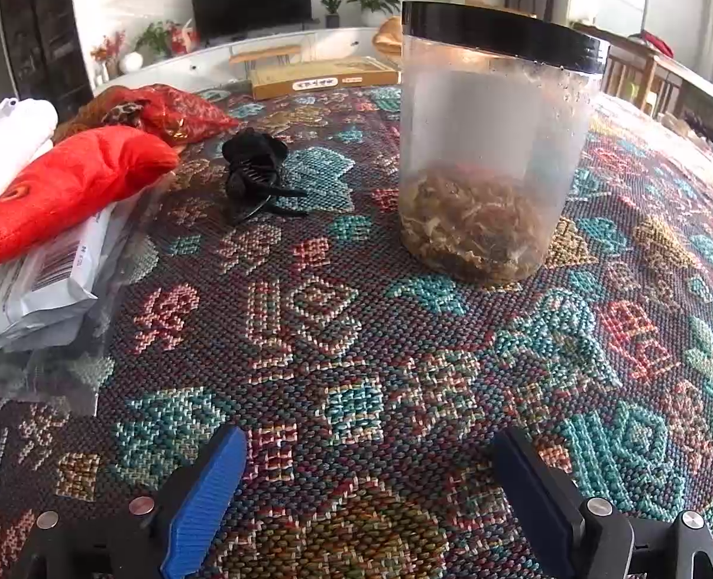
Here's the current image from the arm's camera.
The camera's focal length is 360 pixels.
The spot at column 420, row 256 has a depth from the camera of 17.2 cm.
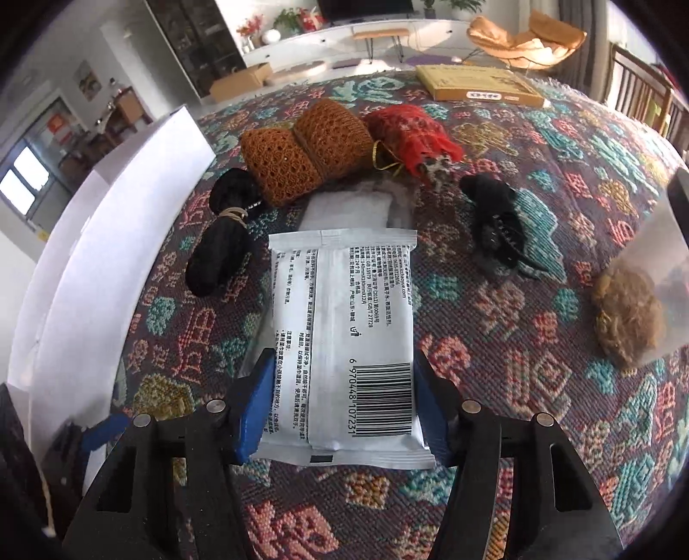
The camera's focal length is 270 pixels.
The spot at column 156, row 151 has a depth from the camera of 22.6 cm.
